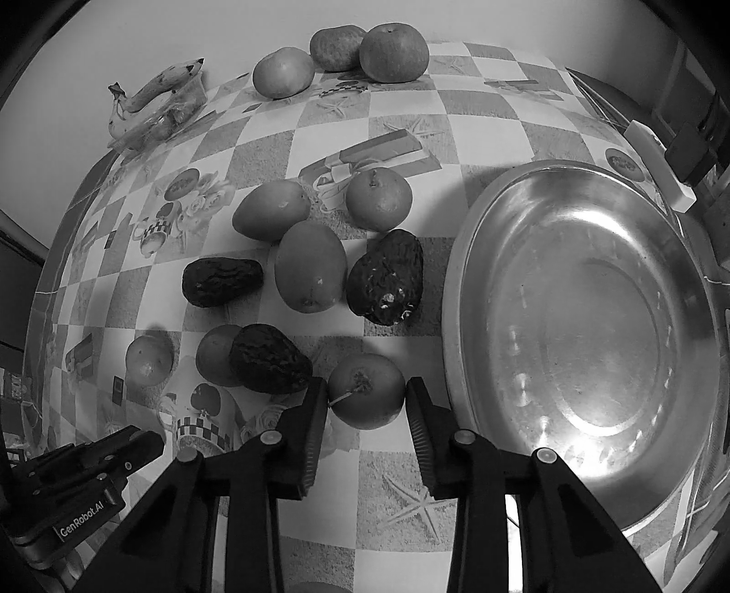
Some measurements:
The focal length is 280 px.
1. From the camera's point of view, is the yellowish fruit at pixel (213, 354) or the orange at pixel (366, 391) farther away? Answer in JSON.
{"value": "yellowish fruit"}
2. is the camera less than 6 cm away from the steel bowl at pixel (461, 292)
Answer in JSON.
{"value": false}
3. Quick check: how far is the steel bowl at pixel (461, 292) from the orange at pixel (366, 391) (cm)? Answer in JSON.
{"value_cm": 5.8}
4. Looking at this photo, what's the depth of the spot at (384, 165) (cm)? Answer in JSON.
{"value_cm": 18.1}
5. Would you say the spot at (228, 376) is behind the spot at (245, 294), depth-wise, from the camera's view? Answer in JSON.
{"value": false}
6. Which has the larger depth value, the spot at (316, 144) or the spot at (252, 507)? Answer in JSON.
{"value": "spot at (316, 144)"}
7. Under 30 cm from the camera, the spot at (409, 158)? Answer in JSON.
{"value": true}
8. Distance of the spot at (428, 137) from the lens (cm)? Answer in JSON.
{"value_cm": 18.0}
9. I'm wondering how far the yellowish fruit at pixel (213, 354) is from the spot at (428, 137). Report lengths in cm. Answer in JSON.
{"value_cm": 21.1}
